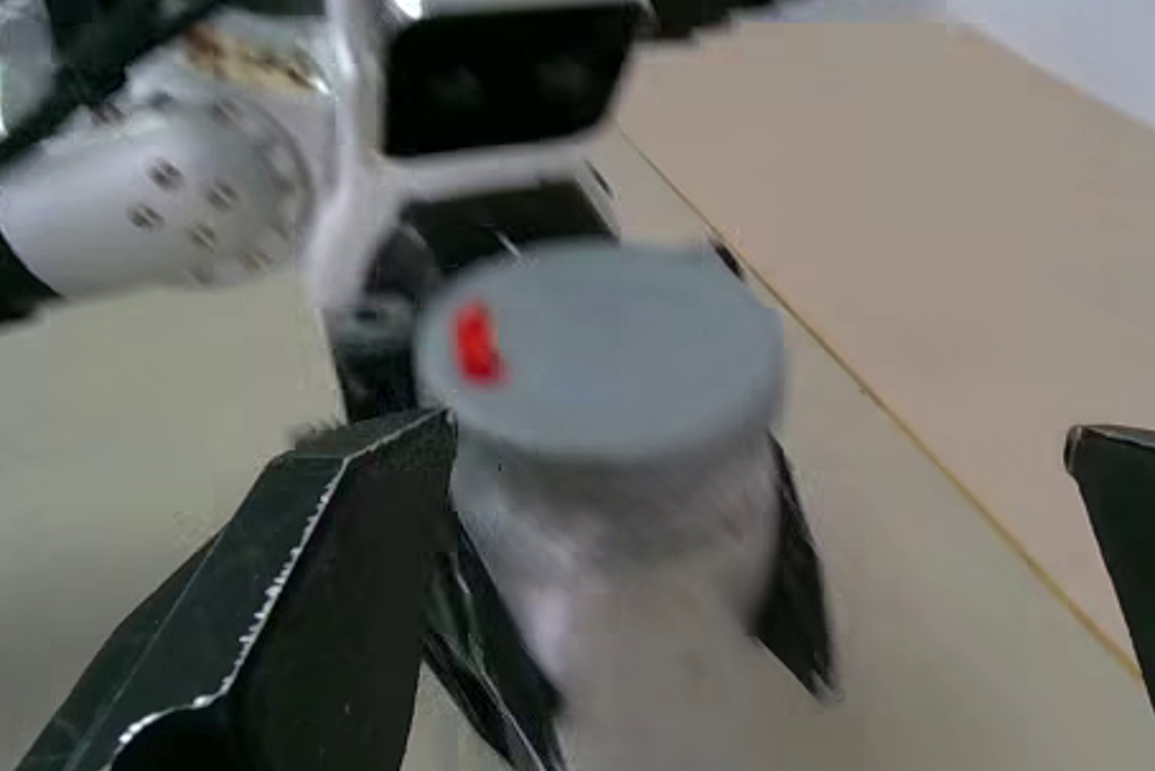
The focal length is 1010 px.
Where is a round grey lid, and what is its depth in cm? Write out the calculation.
Location: (609, 354)
Opposite edges: (415, 354), (779, 354)
Apparent size = 779 - 415 = 364 px
True size: about 4.8 cm
Depth = focal length * true size / apparent size = 1010 * 4.8 / 364 = 13.3 cm
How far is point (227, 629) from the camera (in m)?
0.06
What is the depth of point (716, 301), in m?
0.14
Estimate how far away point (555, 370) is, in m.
0.13
